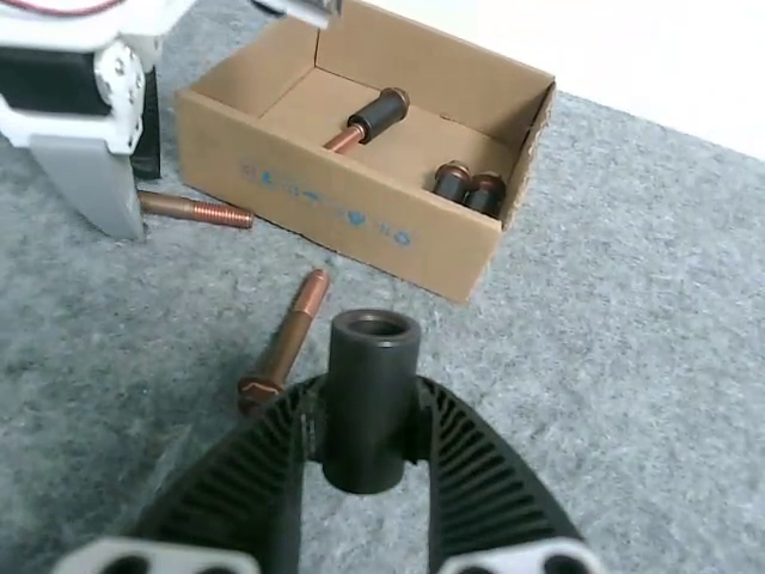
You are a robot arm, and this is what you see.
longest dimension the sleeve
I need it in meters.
0.042 m, roughly.

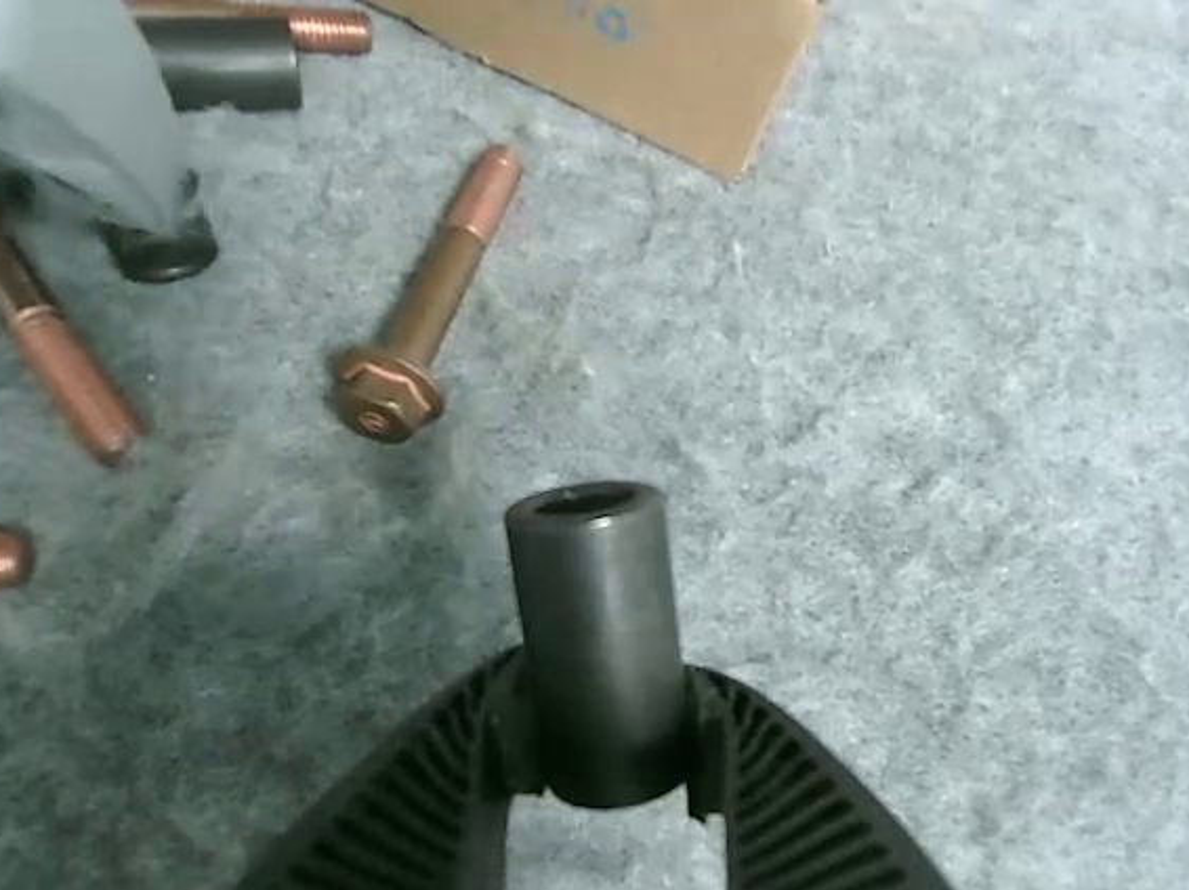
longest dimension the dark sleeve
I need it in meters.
0.040 m, roughly.

